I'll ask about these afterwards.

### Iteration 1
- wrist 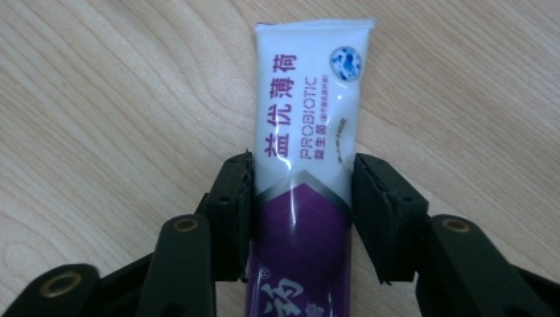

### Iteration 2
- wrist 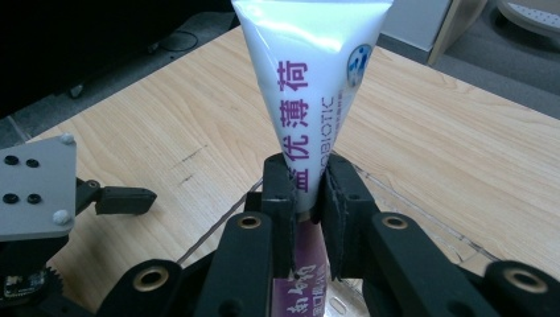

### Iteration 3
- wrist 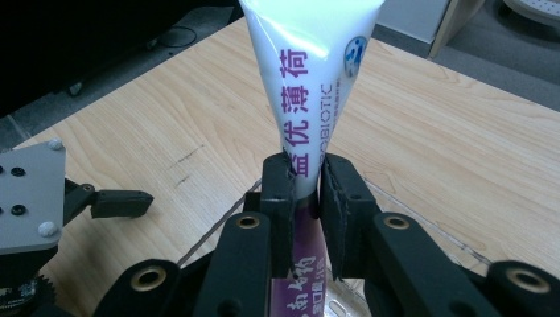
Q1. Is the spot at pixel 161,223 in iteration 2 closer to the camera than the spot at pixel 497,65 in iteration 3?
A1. yes

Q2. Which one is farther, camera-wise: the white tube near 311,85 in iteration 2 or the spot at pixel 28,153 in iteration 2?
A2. the spot at pixel 28,153 in iteration 2

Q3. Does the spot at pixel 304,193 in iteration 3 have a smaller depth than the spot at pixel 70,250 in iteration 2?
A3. yes

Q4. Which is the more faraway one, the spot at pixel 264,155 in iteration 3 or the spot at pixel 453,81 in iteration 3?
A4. the spot at pixel 453,81 in iteration 3

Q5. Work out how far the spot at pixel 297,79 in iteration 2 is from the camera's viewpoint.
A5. approximately 73 millimeters

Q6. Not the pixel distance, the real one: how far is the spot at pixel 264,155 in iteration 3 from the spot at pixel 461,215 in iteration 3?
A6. approximately 173 millimeters

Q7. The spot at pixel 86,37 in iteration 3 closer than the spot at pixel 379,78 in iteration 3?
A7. no

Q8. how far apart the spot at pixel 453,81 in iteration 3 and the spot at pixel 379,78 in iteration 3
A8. approximately 81 millimeters

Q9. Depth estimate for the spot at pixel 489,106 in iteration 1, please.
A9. approximately 115 millimeters

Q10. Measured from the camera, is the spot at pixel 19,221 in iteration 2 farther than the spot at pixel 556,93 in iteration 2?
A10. no

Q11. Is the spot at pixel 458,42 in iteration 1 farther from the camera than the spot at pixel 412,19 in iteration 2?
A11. no

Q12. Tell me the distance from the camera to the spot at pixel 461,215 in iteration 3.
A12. approximately 228 millimeters

